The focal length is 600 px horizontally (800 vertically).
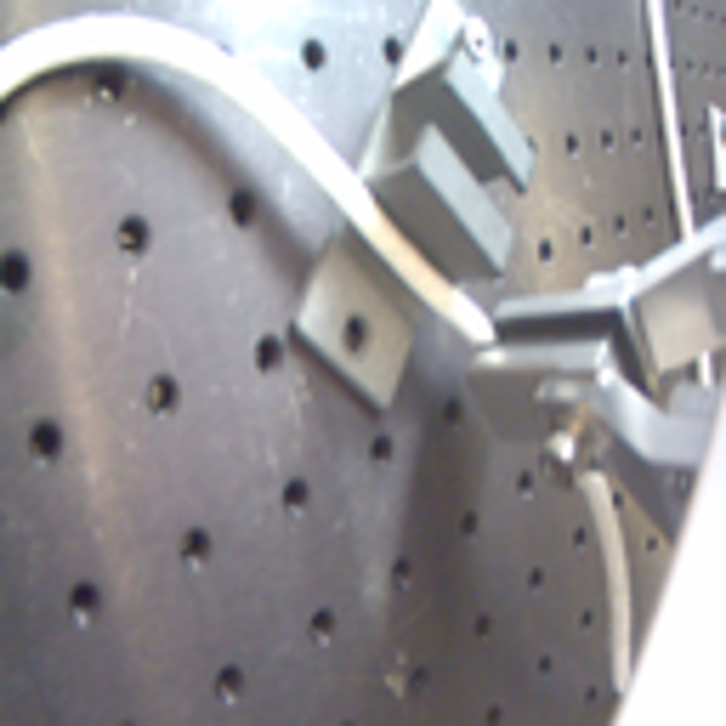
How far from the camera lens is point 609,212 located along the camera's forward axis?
0.205 metres

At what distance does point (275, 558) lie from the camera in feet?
0.419

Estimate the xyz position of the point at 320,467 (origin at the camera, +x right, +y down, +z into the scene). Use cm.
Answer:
(-1.1, 1.7, 13.5)

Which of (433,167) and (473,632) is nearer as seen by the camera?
(433,167)

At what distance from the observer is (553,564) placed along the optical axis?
184mm

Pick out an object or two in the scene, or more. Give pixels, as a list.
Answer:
- cable [286,116]
- grey fixture [450,138]

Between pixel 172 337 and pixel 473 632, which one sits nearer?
pixel 172 337

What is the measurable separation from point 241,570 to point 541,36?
0.514ft

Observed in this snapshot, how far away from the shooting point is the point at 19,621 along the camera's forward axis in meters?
0.096

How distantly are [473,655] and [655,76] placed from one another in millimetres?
195

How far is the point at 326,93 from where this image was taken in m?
0.136

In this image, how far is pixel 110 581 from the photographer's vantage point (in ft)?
0.350

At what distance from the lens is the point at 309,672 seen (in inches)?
5.21

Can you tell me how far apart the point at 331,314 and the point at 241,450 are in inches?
1.21

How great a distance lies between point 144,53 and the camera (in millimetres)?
103

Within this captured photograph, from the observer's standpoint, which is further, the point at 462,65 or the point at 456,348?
the point at 456,348

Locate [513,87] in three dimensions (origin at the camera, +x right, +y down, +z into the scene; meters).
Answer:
(0.045, -0.066, 0.175)

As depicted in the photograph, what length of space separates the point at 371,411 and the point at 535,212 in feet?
0.252
